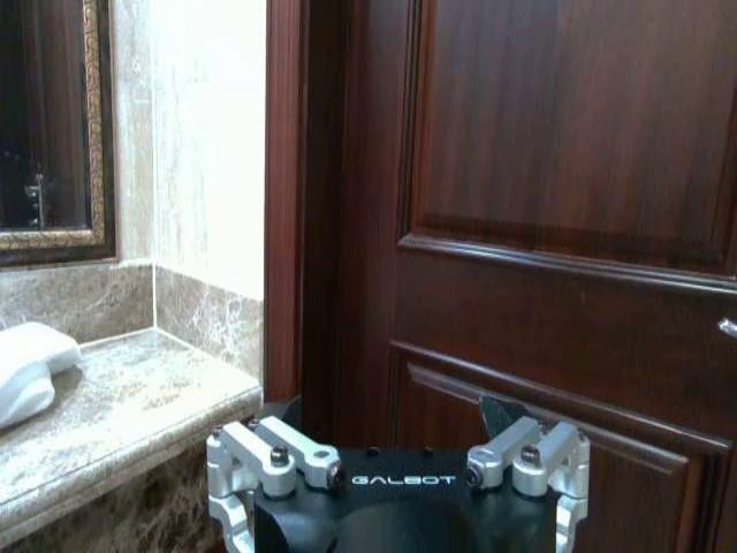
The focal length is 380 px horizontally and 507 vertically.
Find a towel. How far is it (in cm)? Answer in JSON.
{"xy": [29, 368], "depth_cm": 48.4}
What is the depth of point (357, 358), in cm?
68.8
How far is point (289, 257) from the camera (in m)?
0.61
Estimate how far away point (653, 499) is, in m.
0.46
